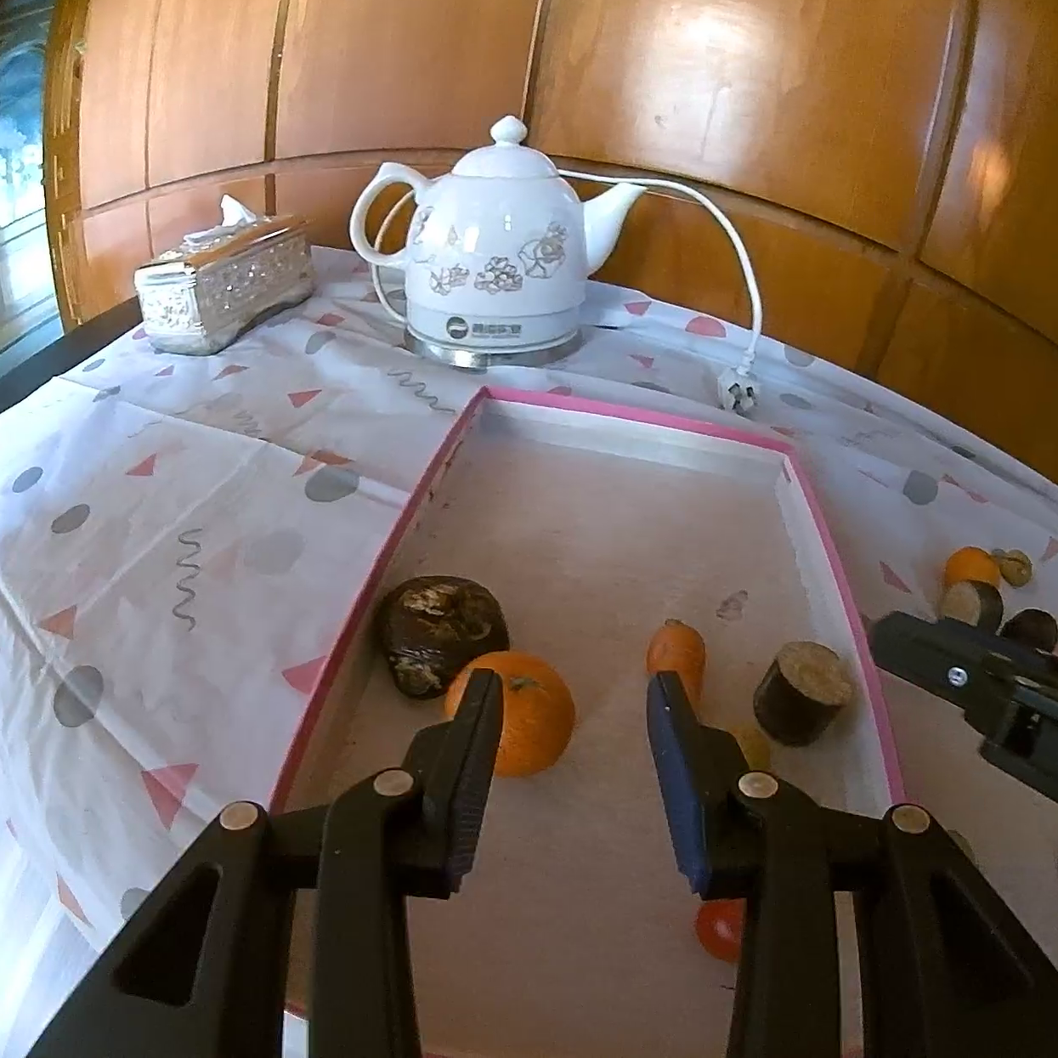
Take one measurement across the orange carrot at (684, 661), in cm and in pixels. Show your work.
Real size: about 2.3 cm
Edge pixels: (652, 637), (703, 675)
Size in pixels = sqrt((703 - 652)^2 + (675 - 637)^2) = 64 px
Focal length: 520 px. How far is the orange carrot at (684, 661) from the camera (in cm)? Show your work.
Distance from the camera = focal length * real size / size in pixels = 520 * 2.3 / 64 = 18.7 cm
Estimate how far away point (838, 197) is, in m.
0.351
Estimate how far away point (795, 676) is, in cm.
17.0
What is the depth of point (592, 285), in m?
0.466
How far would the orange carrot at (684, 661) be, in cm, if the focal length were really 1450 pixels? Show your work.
Distance from the camera = focal length * real size / size in pixels = 1450 * 2.3 / 64 = 52.1 cm
